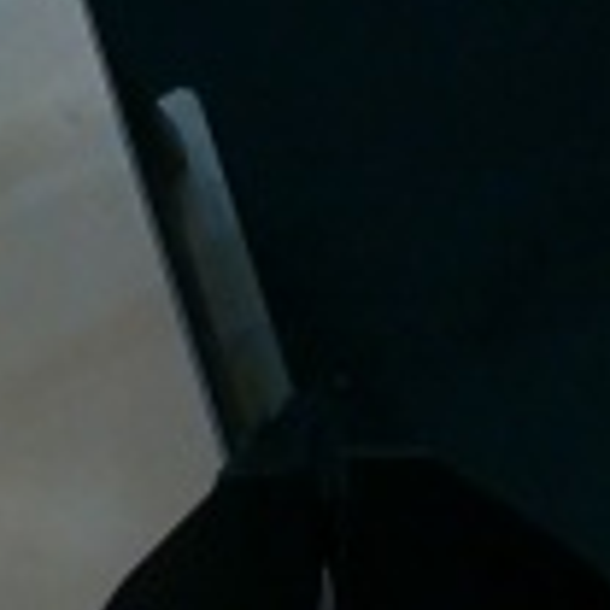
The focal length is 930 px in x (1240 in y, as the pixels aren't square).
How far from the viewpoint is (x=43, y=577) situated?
0.13m

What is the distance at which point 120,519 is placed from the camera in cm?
13.0

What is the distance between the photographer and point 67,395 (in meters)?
0.13

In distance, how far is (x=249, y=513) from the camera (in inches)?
4.08

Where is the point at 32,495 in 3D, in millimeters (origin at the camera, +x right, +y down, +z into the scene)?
(-40, 21, 132)

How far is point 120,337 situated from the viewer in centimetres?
13.1

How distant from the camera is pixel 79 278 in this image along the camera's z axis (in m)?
0.13

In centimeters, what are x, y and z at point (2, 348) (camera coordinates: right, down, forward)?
(-4.4, 0.5, 13.3)

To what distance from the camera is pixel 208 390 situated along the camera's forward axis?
0.13 meters

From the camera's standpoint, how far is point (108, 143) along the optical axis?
131mm

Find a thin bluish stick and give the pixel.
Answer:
(214, 266)
